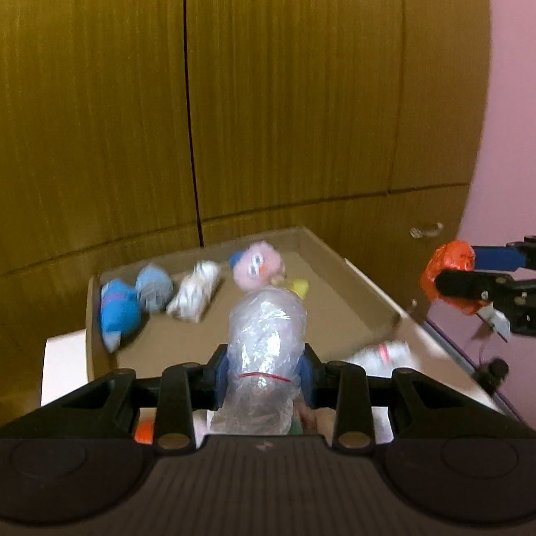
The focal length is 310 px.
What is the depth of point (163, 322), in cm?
34.7
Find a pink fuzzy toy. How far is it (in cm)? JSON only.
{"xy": [260, 265], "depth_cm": 37.6}
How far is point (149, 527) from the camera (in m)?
0.034
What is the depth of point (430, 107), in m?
0.418
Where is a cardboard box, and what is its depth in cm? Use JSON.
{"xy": [347, 313], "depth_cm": 34.6}
